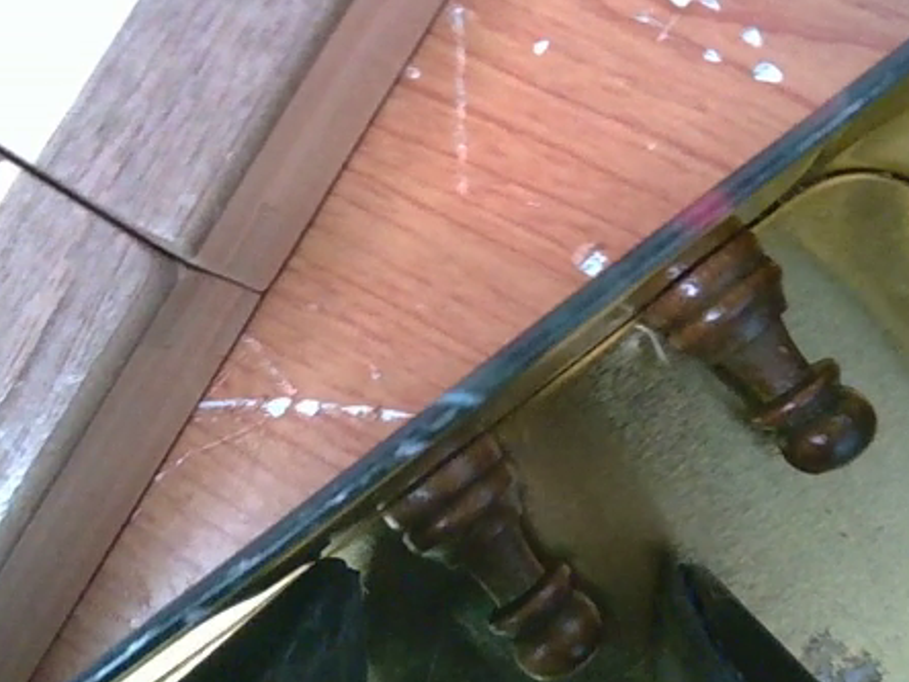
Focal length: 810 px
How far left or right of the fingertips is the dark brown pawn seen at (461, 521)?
Around 0.7 centimeters left.
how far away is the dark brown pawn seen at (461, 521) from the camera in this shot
About 9.3 centimeters from the camera.
